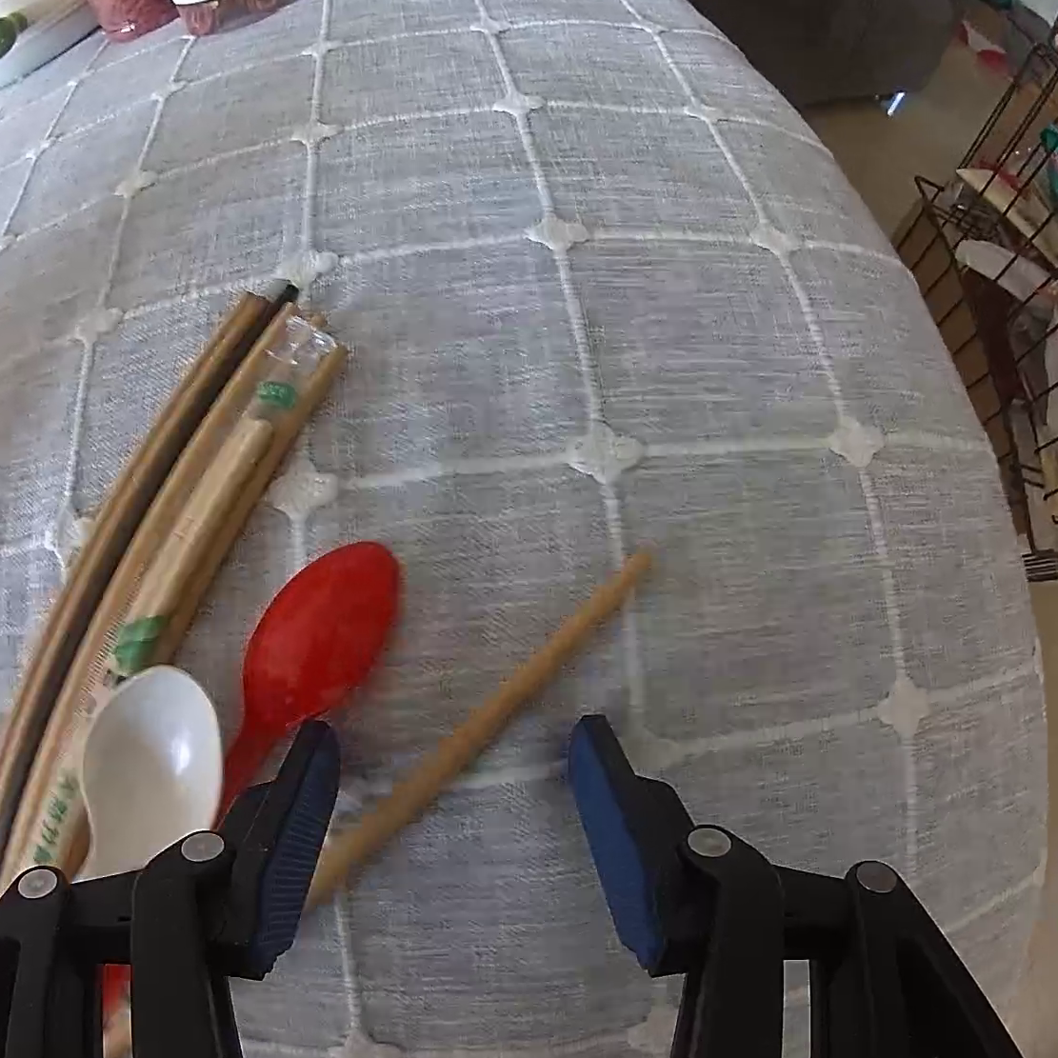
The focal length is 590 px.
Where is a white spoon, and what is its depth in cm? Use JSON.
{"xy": [154, 763], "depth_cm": 11.6}
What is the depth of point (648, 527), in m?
0.13
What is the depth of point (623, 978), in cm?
10.8
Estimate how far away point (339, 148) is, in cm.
15.5
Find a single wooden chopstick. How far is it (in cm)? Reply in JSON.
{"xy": [502, 715], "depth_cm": 12.3}
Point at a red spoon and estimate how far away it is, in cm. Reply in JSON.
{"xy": [321, 639], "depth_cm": 11.9}
